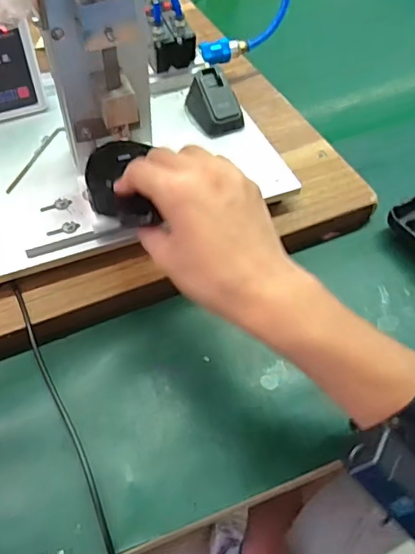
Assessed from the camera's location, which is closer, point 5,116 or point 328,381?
point 328,381

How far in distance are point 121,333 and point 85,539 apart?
15.9 centimetres

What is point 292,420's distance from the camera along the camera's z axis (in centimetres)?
39.7

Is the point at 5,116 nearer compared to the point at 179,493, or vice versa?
the point at 179,493

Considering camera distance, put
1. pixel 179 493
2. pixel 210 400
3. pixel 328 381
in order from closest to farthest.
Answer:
1. pixel 328 381
2. pixel 179 493
3. pixel 210 400

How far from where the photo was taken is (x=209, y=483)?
36.9cm

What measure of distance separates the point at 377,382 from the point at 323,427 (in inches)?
3.85

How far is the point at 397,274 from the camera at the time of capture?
0.481 metres

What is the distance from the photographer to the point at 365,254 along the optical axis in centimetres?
49.6

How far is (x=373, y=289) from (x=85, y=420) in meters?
0.279

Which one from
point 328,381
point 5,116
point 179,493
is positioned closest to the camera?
point 328,381

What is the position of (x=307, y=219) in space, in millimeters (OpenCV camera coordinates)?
(90, -53, 481)

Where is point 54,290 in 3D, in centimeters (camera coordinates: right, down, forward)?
(-13.3, 1.1, 41.7)

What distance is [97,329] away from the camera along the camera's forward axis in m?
0.425

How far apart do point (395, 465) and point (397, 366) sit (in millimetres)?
57

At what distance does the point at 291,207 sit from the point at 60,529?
33.5cm

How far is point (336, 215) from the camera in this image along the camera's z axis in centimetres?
48.5

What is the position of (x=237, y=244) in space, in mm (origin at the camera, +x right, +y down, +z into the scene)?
(17, -20, 315)

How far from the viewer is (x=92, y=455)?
37.2cm

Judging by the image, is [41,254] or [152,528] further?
[41,254]

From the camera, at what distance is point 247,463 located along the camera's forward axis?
0.380 metres

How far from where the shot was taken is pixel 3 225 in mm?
424

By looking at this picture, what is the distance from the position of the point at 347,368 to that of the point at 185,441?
145 mm
